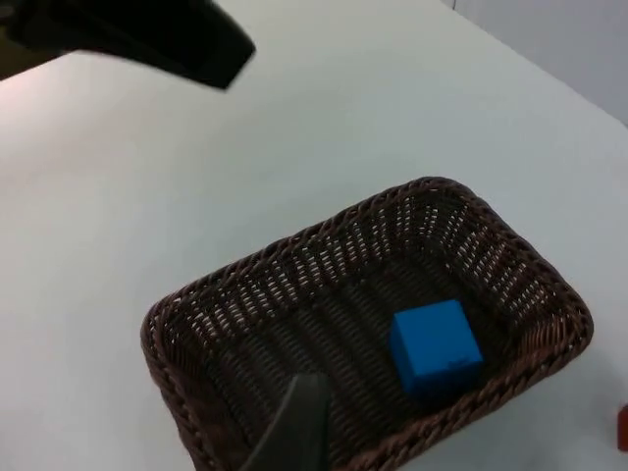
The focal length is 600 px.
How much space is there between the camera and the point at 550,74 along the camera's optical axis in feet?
2.292

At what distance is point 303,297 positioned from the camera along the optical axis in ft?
1.668

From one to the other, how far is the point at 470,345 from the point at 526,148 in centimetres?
29.2

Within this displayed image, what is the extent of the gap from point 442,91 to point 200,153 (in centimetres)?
28.2

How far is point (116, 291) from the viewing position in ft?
1.737

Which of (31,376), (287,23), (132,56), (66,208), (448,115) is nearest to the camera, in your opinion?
(132,56)

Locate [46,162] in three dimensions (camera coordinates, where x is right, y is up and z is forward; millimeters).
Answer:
(-273, 93, 620)

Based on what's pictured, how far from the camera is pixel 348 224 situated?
49.0 centimetres

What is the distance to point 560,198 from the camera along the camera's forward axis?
591 millimetres

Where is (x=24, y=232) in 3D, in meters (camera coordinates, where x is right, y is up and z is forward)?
(-0.272, 0.019, 0.568)

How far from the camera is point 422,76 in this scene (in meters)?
0.699

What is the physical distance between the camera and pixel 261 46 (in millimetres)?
731

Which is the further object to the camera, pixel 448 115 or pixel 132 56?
pixel 448 115

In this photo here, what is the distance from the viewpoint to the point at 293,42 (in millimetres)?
735

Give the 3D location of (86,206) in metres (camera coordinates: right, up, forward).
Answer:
(-0.220, 0.045, 0.586)

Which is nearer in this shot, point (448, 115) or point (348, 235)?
point (348, 235)

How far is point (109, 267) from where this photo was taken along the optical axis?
54.5cm

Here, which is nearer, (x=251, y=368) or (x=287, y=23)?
(x=251, y=368)

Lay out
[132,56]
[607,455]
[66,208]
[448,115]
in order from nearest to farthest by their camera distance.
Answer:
[132,56], [607,455], [66,208], [448,115]

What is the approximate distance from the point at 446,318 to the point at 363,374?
0.083 metres

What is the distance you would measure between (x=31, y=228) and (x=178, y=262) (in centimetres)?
14.8

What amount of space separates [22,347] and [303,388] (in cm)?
46.2

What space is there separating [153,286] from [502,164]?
36.7 centimetres
